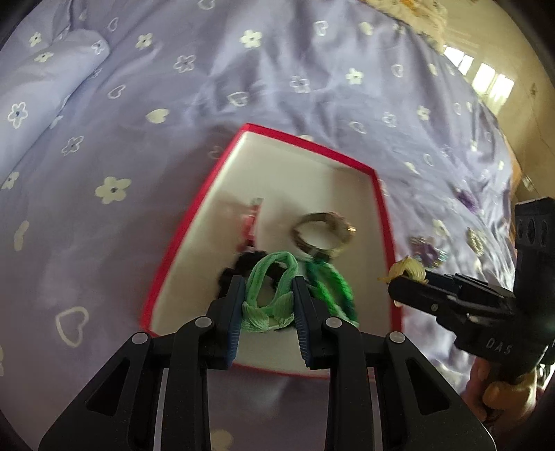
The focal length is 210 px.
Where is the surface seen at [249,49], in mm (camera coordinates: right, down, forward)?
(-34, -348, 308)

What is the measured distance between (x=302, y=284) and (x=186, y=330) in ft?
0.21

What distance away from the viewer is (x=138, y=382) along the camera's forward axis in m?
0.04

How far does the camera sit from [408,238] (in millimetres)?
260

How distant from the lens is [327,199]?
0.27 metres

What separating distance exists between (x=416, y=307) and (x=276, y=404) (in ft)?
0.40

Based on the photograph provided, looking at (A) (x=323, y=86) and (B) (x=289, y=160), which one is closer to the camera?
(B) (x=289, y=160)

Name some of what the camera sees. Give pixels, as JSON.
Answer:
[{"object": "bright green band", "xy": [330, 288]}, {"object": "pale green fabric hair tie", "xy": [272, 291]}]

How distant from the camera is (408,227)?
0.27 meters

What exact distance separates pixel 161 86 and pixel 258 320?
1.345ft

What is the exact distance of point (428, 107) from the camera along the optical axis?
0.40m

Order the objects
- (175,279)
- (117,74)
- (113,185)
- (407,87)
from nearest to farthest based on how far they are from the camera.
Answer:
(175,279)
(113,185)
(117,74)
(407,87)

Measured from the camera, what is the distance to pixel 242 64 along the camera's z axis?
32.0 centimetres

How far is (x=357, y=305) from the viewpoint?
18.6cm

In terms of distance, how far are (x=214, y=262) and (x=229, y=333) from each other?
0.367 ft

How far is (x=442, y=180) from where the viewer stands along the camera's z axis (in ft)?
1.32

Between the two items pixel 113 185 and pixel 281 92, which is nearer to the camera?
pixel 113 185

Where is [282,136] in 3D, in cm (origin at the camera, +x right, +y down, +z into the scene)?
(2.2, -13.3, 29.1)
